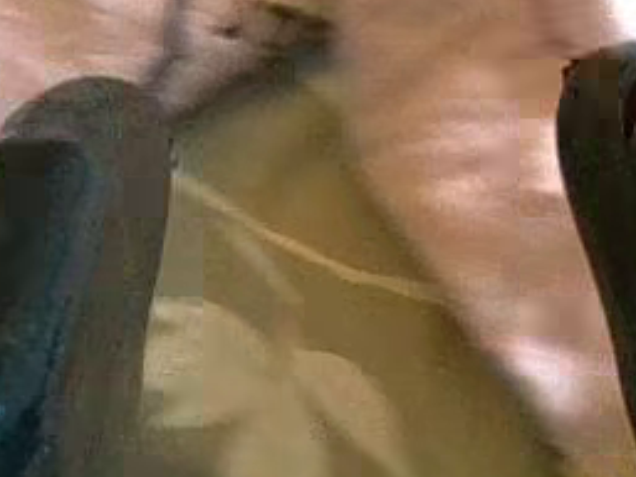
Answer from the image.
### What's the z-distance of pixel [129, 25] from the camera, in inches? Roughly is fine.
9 inches

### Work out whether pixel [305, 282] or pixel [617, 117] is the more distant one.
pixel [305, 282]

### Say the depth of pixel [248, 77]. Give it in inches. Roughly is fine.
9 inches

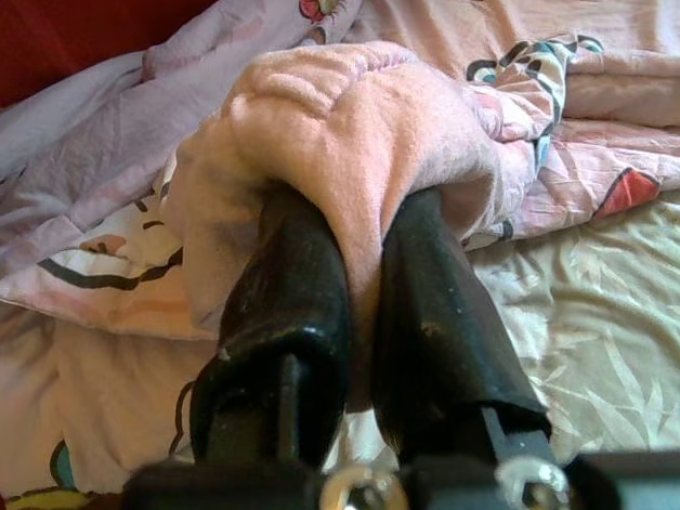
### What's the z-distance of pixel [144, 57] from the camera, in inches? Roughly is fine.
14 inches

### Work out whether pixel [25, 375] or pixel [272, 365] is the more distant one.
pixel [25, 375]

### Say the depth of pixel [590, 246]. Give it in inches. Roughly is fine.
14 inches

